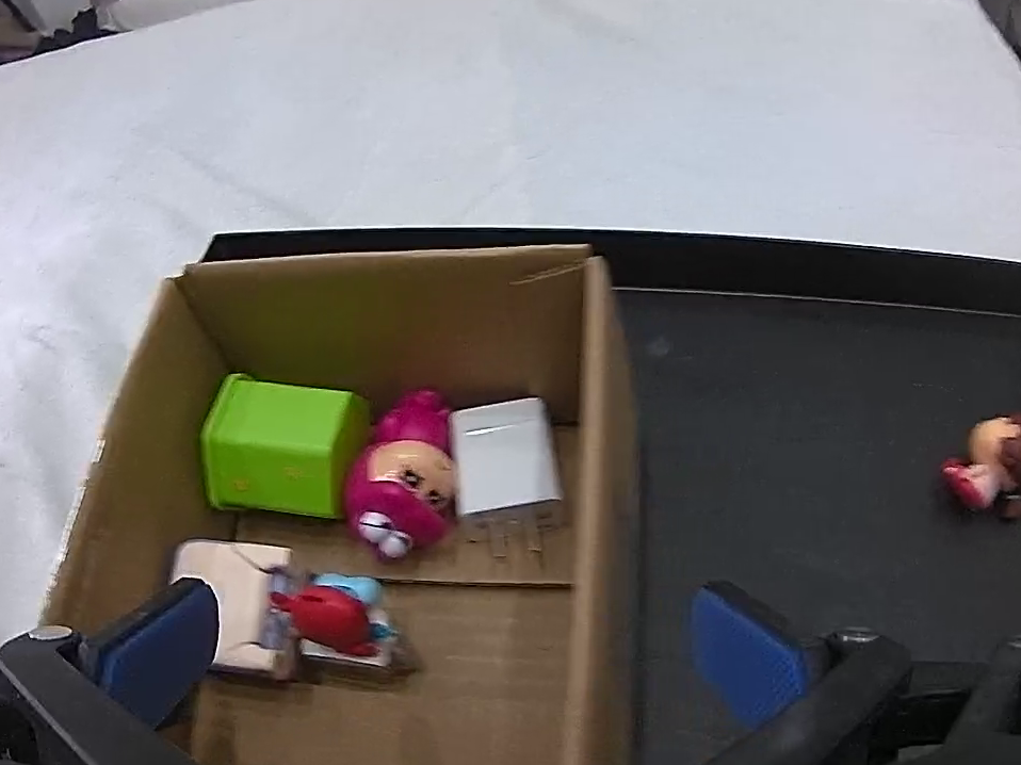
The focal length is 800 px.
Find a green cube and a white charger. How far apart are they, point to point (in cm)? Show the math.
Green cube: pixel (279, 445), depth ≈ 25.2 cm
White charger: pixel (507, 457), depth ≈ 26.4 cm
Difference across the image ≈ 7.4 cm
Depth difference = 26.4 − 25.2 = 1.2 cm
Distance = √(difference across the image² + depth difference²) = √(7.4² + 1.2²) = 7.5 cm
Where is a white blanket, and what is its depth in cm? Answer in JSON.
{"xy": [2, 226], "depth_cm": 46.0}
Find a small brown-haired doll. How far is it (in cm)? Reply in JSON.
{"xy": [1001, 462], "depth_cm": 23.1}
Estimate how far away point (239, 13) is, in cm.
54.9
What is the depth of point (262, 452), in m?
0.253
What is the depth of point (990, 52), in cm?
39.0
